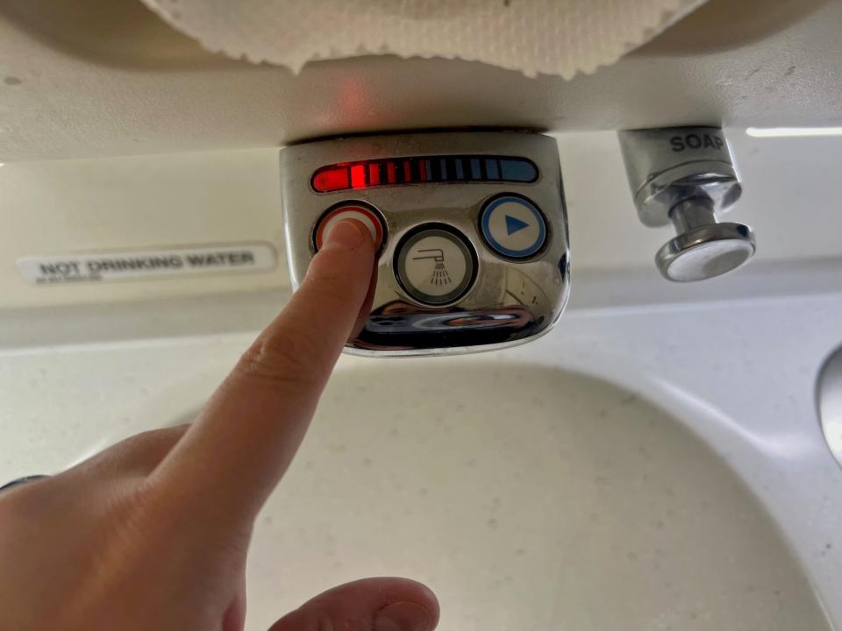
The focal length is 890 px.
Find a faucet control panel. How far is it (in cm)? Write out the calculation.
Location: (438, 234)
Endpoints: (281, 176), (567, 279)
Span in the image = √((567 − 281)² + (279 − 176)²) = 304 px
True span ≈ 8.1 cm
Distance = focal length × true span / span in the image = 890 × 8.1 / 304 = 23.7 cm
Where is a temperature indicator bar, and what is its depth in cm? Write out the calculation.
Location: (423, 173)
Endpoints: (312, 178), (537, 167)
Span in the image = √((537 − 312)² + (178 − 167)²) = 225 px
True span ≈ 6.0 cm
Distance = focal length × true span / span in the image = 890 × 6.0 / 225 = 23.7 cm
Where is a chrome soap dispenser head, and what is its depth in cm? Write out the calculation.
Location: (688, 199)
Endpoints: (660, 129), (719, 274)
Span in the image = √((719 − 660)² + (274 − 129)²) = 157 px
True span ≈ 4.5 cm
Distance = focal length × true span / span in the image = 890 × 4.5 / 157 = 25.5 cm
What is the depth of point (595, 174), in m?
0.312
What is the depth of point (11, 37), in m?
0.176
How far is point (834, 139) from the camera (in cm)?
31.2
